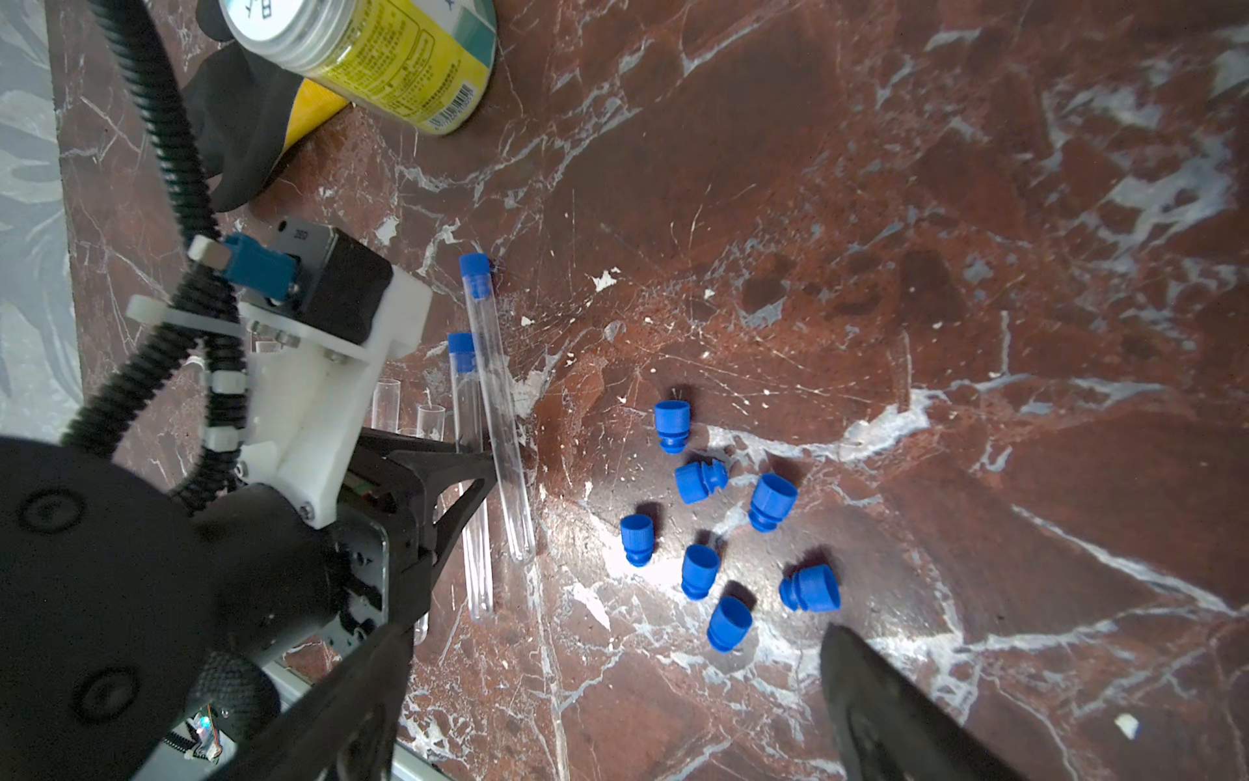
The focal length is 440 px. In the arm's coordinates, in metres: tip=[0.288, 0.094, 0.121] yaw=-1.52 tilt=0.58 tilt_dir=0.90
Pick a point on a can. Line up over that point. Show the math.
Can: at (397, 61)
Spot straight below the gripper: (725, 491)
Gap right in the image: about -0.139 m
Gap up in the image: about 0.177 m
Image right, in the arm's axes = (cos(yaw), sin(yaw)) = (cos(-1.52), sin(-1.52)) = (0.051, -0.999)
Image up, in the arm's axes = (-sin(yaw), cos(yaw)) = (0.999, 0.051)
Move = gap right * image right + gap up * image up = -0.139 * (0.051, -0.999) + 0.177 * (0.999, 0.051) = (0.170, 0.148) m
Goal = tip + move = (0.288, 0.094) + (0.170, 0.148) = (0.458, 0.242) m
Distance to move = sqrt(0.170^2 + 0.148^2) = 0.225 m
Lined up before the move (within 0.02 m)? 0.225 >= 0.02, so no
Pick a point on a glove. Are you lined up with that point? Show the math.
Glove: at (250, 114)
Spot straight below the gripper: (725, 491)
Gap right in the image: about -0.320 m
Gap up in the image: about 0.206 m
Image right, in the arm's axes = (cos(yaw), sin(yaw)) = (cos(-1.52), sin(-1.52)) = (0.051, -0.999)
Image up, in the arm's axes = (-sin(yaw), cos(yaw)) = (0.999, 0.051)
Move = gap right * image right + gap up * image up = -0.320 * (0.051, -0.999) + 0.206 * (0.999, 0.051) = (0.189, 0.330) m
Goal = tip + move = (0.288, 0.094) + (0.189, 0.330) = (0.477, 0.424) m
Distance to move = sqrt(0.189^2 + 0.330^2) = 0.380 m
Lined up (within 0.02 m)? 0.380 >= 0.02, so no
